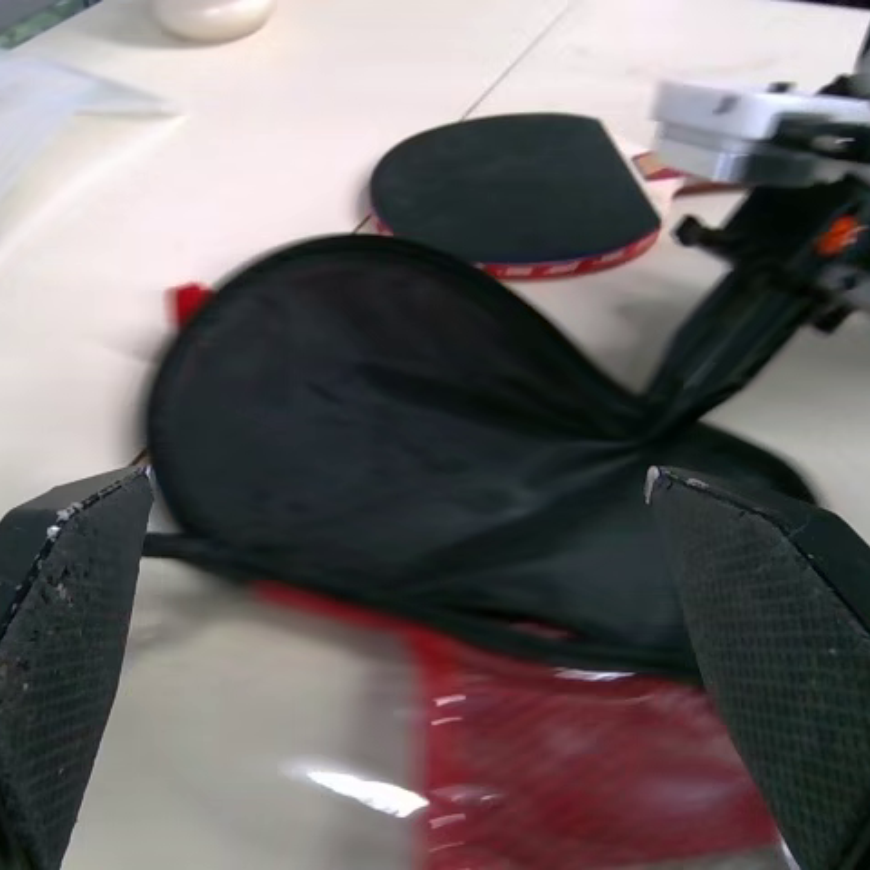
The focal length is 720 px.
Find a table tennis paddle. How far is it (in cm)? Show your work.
Pixel: (530, 198)
Edge pixels: (370, 196), (660, 196)
Size in the image = 660 − 370 = 290 px
Physical size ≈ 16.1 cm
Distance = focal length × physical size / size in the image = 720 × 16.1 / 290 = 40.0 cm
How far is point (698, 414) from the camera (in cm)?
25.8
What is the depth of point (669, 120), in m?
0.214
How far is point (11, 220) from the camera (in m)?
0.426
